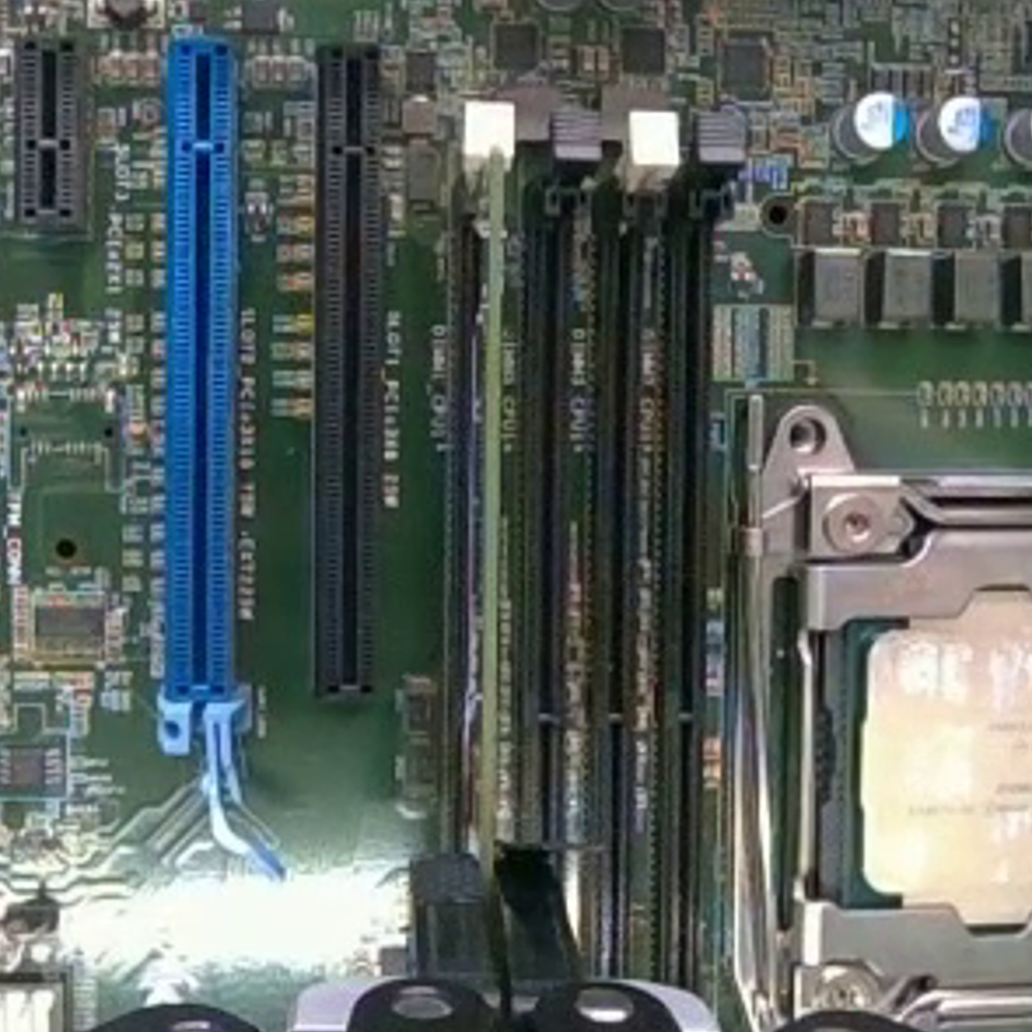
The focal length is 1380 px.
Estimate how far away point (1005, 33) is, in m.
0.204
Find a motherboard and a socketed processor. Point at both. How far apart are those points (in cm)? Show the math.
Motherboard: at (78, 536), depth ≈ 19.6 cm
Socketed processor: at (1002, 778), depth ≈ 20.0 cm
Difference in the image plane ≈ 13.8 cm
Depth difference = 20.0 - 19.6 = 0.4 cm
Total distance = sqrt(difference in the image plane^2 + depth difference^2) = sqrt(13.8^2 + 0.4^2) = 13.8 cm
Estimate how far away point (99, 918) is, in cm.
19.7
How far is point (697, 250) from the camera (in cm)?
19.8
